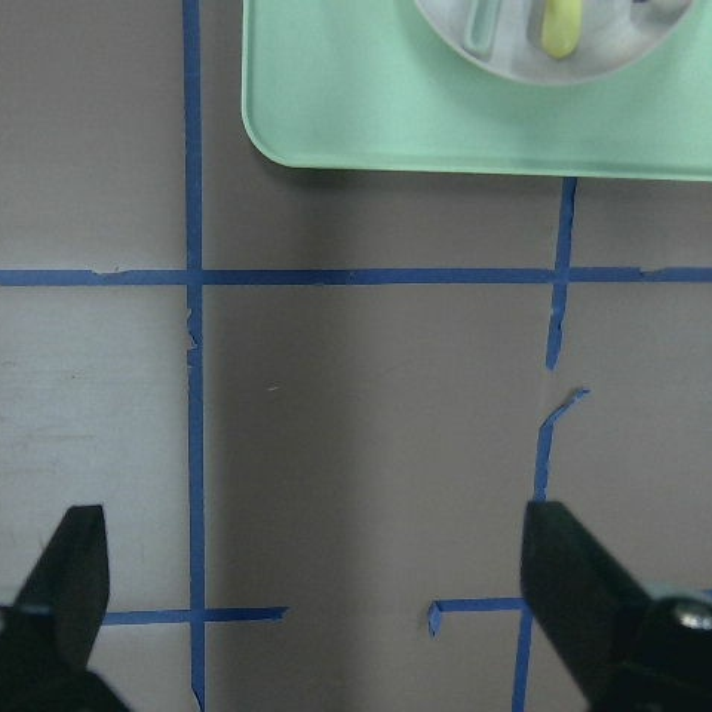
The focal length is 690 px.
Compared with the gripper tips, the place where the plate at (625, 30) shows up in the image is higher.
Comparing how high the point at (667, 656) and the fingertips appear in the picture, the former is lower.
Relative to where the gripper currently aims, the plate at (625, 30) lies 8 inches right and 7 inches up.
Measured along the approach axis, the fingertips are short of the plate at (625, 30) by 11 inches.
